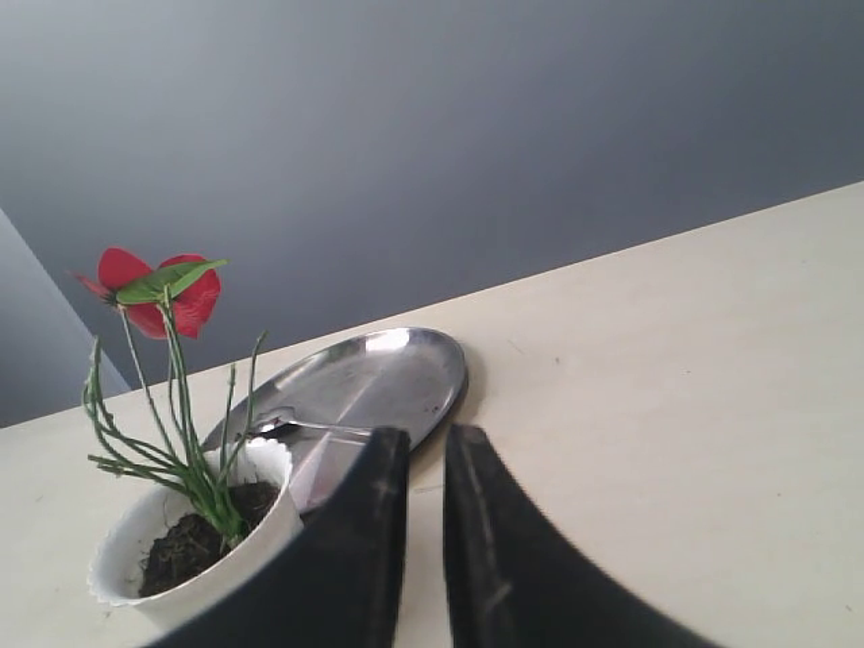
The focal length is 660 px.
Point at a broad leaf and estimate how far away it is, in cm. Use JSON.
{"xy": [176, 277], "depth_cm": 51.5}
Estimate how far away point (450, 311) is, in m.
0.697
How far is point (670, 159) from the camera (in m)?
0.890
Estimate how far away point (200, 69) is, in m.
0.990
